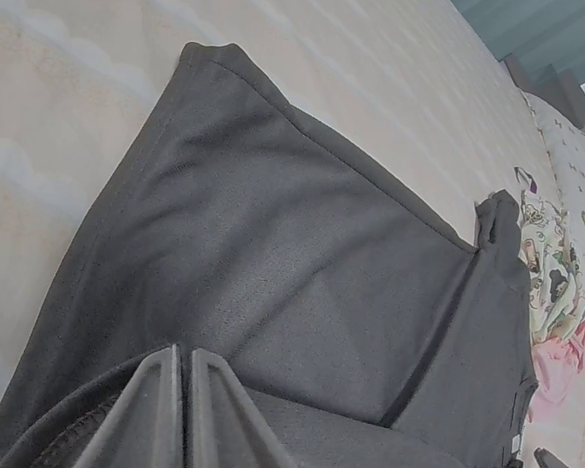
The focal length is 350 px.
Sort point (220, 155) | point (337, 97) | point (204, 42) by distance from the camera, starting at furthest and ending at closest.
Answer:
point (337, 97), point (204, 42), point (220, 155)

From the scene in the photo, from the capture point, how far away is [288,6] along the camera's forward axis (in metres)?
0.292

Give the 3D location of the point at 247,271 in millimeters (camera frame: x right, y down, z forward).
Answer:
(-22, 19, 178)

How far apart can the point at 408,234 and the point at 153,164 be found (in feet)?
0.714

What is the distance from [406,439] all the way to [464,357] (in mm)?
137

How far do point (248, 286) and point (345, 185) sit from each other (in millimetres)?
111

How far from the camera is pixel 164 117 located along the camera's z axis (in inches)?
6.40

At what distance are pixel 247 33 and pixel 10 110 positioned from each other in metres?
0.186

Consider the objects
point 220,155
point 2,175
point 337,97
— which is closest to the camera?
point 2,175

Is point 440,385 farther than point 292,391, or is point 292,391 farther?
point 440,385

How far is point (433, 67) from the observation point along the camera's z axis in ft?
1.735

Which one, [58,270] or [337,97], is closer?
[58,270]

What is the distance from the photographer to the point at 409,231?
29.8cm

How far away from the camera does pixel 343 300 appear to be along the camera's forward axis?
22.3 centimetres

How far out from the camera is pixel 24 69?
0.121 meters

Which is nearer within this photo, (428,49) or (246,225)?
(246,225)

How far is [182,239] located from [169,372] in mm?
88

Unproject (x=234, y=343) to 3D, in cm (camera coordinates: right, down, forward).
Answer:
(-2.6, 5.3, 16.4)

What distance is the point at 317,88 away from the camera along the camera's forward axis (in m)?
0.278

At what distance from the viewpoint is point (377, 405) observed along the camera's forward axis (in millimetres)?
227

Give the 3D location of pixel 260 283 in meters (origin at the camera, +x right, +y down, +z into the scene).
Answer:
(-0.016, 0.026, 0.182)

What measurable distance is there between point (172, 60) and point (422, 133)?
0.311 m

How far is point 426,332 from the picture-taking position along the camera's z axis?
0.282 meters
